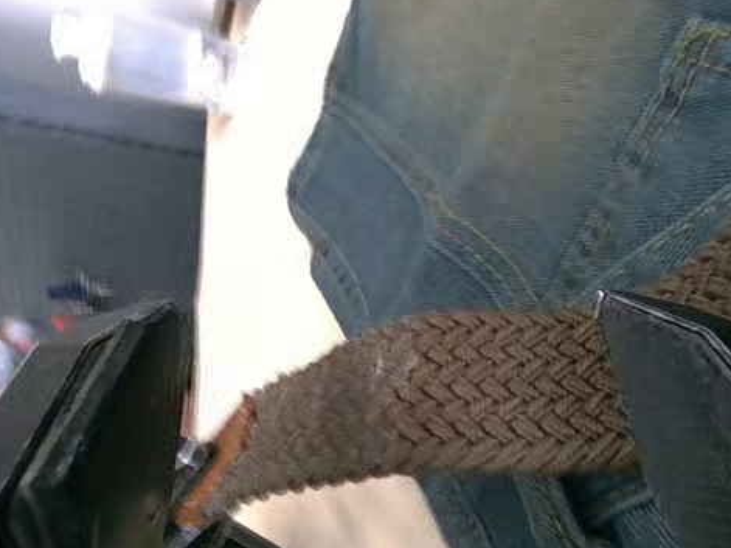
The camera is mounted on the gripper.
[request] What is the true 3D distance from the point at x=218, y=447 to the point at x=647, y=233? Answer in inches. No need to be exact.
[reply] About 5 inches
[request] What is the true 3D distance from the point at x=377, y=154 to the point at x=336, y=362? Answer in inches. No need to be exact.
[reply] About 7 inches
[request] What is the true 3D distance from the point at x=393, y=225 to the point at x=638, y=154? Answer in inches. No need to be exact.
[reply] About 5 inches
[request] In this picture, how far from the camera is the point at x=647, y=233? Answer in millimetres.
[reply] About 151 millimetres
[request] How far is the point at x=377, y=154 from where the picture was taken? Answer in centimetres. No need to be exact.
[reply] About 30 centimetres
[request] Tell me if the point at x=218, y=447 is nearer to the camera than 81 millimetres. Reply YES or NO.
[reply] NO
